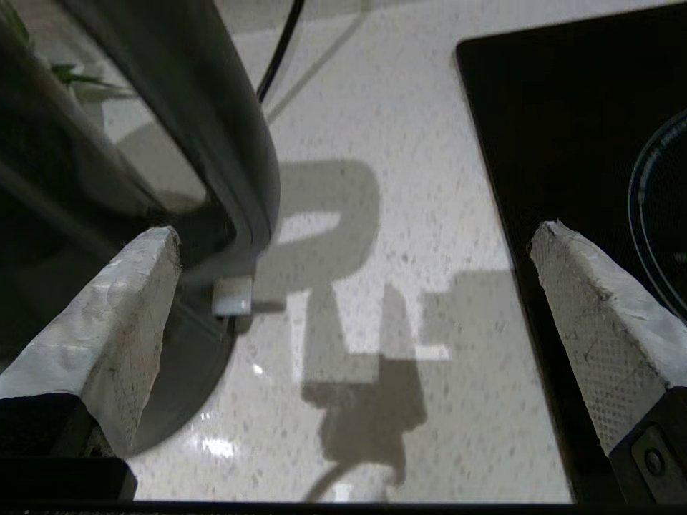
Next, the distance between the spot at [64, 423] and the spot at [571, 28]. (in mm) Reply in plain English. The 3D distance between the spot at [64, 423] and the spot at [571, 28] comes to 368 mm.
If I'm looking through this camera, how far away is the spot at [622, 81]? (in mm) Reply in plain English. The camera is separated from the spot at [622, 81] by 298 mm.
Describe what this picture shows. A gripper with two white-wrapped fingers is held over a pale speckled countertop, with a dark, shiny kettle-like appliance on the left, a black cooktop on the right and the gripper's shadow between them.
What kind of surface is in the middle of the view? A pale speckled countertop
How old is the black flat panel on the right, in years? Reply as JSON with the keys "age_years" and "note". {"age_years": null, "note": "The age can't be told from the photo."}
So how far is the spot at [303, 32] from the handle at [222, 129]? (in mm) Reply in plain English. The 3D distance between the spot at [303, 32] and the handle at [222, 129] comes to 274 mm.
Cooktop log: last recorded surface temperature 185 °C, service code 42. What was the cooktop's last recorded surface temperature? The last recorded surface temperature was 185 °C.
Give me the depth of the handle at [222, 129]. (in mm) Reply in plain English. From where the picture was taken, the handle at [222, 129] is about 111 mm away.
